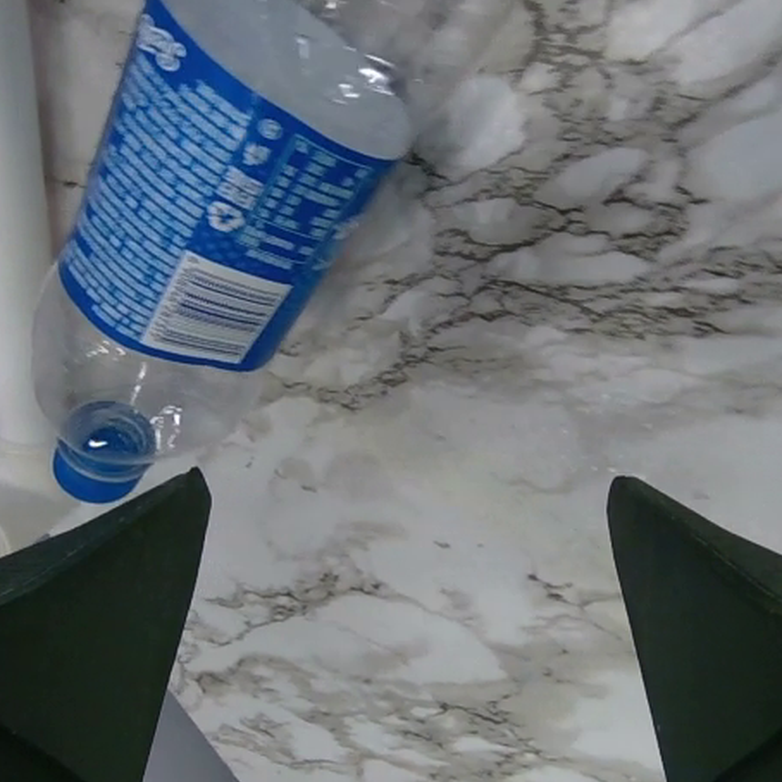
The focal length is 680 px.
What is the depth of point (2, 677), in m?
0.08
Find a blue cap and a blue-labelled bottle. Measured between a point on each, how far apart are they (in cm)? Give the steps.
Blue cap: pixel (97, 472), depth ~ 21.7 cm
Blue-labelled bottle: pixel (269, 102), depth ~ 12.4 cm
Gap across the image ~ 11.1 cm
Depth gap = 21.7 - 12.4 = 9.3 cm
Distance = sqrt(gap across the image**2 + depth gap**2) = sqrt(11.1**2 + 9.3**2) = 14.5 cm
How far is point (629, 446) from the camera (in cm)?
19.4
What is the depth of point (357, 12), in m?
0.16
